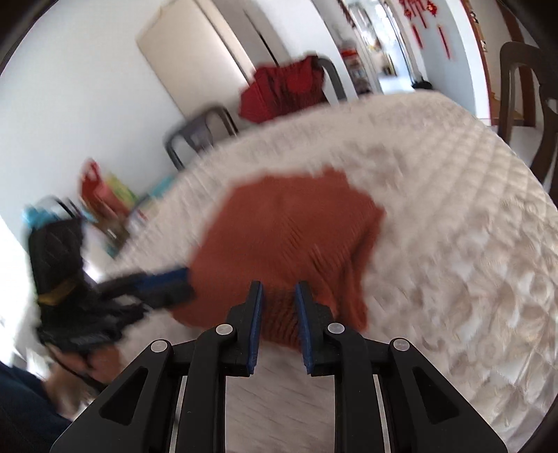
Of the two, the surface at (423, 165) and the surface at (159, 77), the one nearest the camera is the surface at (423, 165).
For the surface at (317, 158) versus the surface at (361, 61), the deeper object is the surface at (361, 61).
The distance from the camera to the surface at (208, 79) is 94 cm.
